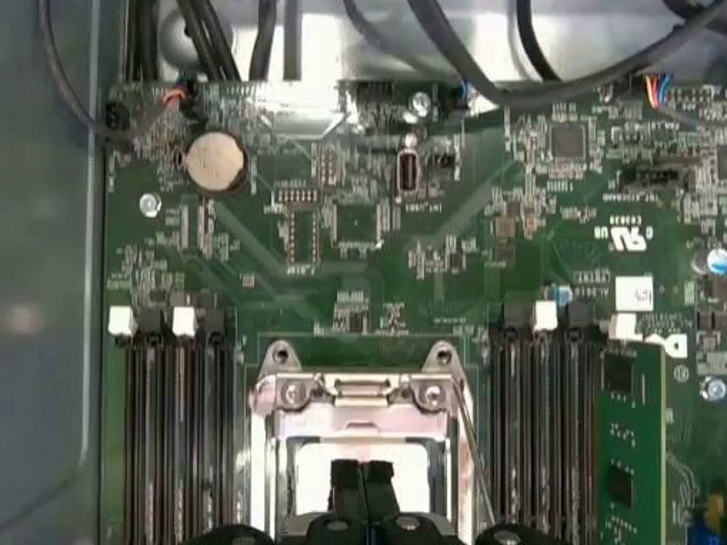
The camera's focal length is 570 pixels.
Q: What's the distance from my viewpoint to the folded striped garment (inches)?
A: This photo doesn't show any folded striped garment.
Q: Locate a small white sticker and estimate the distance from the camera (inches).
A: x=633, y=293, 7.9 inches
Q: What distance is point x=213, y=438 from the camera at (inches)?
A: 7.5 inches
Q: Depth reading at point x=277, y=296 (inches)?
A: 7.7 inches
